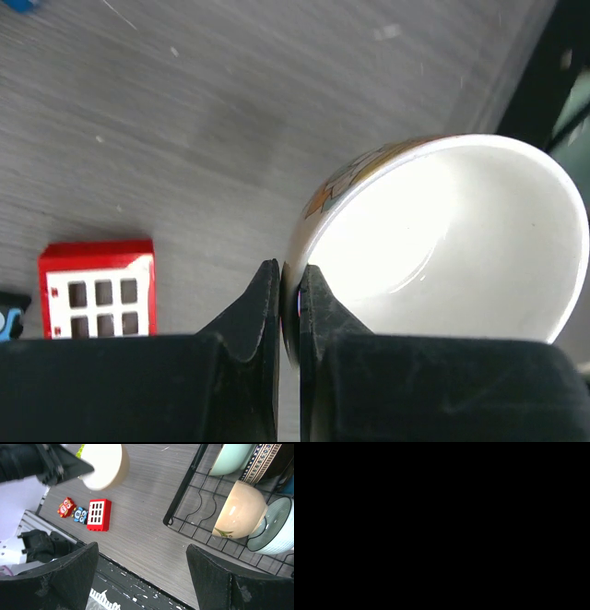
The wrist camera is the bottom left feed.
For my lab report, what is the width of the beige bowl located at [241, 511]? Reply in plain English.
Answer:
That'd be about 7.0 centimetres.
So which is further, the cream bowl located at [104, 464] or the beige bowl located at [241, 511]? Reply in plain English.
Answer:
Probably the cream bowl.
the pale green bowl located at [230, 458] vs the dish rack located at [183, 482], which is further away
Reply in plain English.
Answer:
That would be the dish rack.
